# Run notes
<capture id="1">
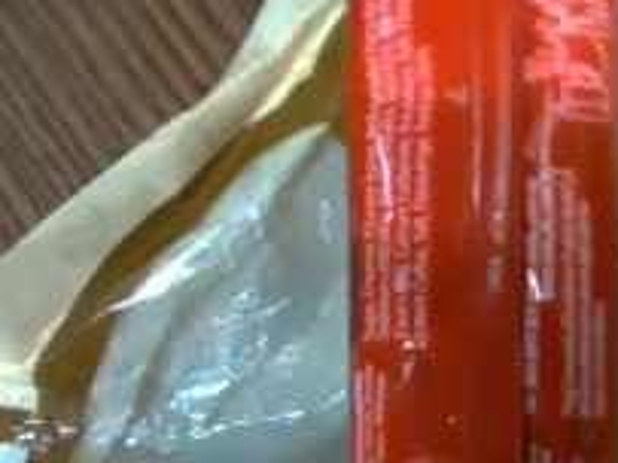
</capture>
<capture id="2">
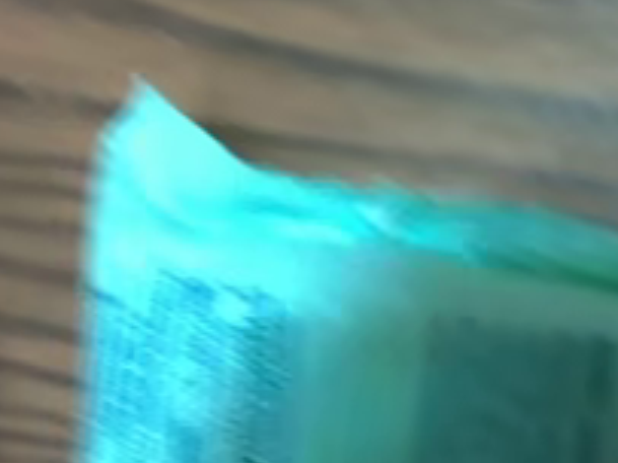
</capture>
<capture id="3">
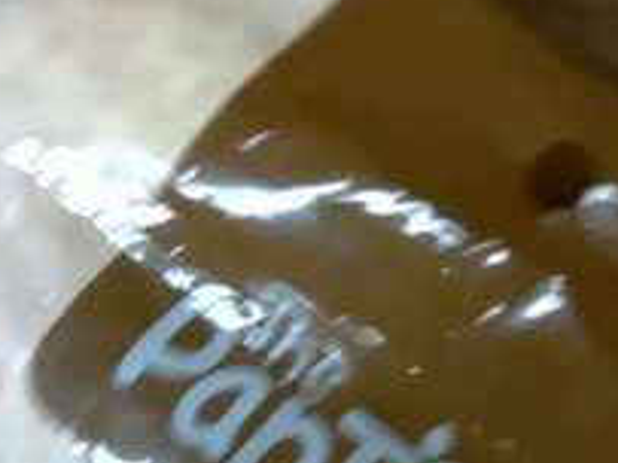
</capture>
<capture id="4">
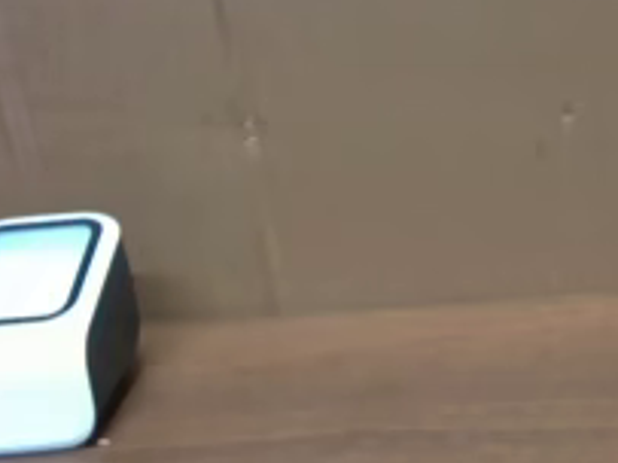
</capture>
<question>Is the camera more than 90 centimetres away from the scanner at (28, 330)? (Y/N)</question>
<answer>N</answer>
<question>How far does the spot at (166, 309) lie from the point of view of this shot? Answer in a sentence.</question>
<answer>Its depth is about 68.4 centimetres.</answer>
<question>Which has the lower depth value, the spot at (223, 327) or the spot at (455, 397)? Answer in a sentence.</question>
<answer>The spot at (455, 397) is nearer the lens.</answer>
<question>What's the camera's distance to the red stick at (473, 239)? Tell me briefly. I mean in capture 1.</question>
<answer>9.3 centimetres or so.</answer>
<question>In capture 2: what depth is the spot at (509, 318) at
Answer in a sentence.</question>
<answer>It's 9.5 centimetres away.</answer>
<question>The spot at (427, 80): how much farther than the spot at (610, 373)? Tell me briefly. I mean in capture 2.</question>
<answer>Around 3.4 centimetres, I think.</answer>
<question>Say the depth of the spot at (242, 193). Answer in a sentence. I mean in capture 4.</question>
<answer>Its depth is about 64.4 centimetres.</answer>
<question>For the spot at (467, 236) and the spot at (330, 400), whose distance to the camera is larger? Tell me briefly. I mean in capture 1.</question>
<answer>The spot at (330, 400), by depth.</answer>
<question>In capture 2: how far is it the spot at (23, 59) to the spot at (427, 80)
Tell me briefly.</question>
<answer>Around 5.3 centimetres.</answer>
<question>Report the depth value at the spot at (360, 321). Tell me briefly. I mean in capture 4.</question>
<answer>62.7 centimetres or so.</answer>
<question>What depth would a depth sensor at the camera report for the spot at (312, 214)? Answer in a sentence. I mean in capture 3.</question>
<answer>It's roughly 14.6 centimetres from the lens.</answer>
